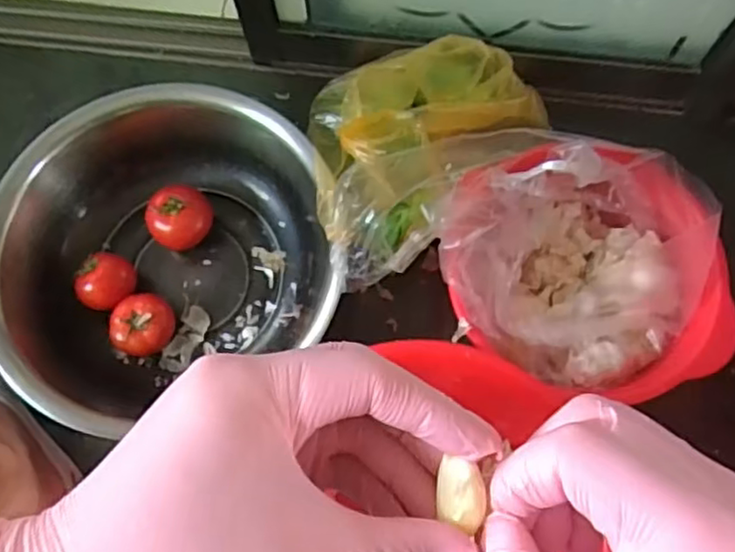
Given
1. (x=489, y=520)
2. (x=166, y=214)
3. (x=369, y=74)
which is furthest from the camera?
(x=166, y=214)

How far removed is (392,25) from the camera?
77.8cm

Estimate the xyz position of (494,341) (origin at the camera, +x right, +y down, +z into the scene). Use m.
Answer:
(0.124, 0.064, 0.646)

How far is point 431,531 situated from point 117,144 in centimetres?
67.9

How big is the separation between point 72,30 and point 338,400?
906 mm

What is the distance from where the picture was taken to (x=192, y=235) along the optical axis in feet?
2.454

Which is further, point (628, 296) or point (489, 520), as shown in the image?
point (628, 296)

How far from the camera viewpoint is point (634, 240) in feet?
2.340

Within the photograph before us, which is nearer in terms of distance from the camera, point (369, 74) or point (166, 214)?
point (369, 74)

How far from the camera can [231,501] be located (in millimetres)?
179

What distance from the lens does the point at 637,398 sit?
2.092 ft

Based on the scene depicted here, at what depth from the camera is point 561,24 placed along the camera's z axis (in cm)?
74.1

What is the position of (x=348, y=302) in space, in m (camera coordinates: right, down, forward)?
(-0.022, 0.031, 0.768)

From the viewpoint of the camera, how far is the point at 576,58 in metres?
0.778

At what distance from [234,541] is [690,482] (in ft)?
0.404

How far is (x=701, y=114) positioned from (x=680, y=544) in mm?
766

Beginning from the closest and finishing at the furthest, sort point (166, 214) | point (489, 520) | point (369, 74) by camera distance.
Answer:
point (489, 520) → point (369, 74) → point (166, 214)

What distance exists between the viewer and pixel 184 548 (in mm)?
171

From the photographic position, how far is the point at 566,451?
0.621 feet

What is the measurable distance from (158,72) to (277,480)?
813mm

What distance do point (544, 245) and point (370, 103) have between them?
0.799ft

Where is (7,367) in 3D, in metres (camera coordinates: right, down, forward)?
(-0.351, 0.089, 0.642)

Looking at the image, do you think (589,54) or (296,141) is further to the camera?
(589,54)
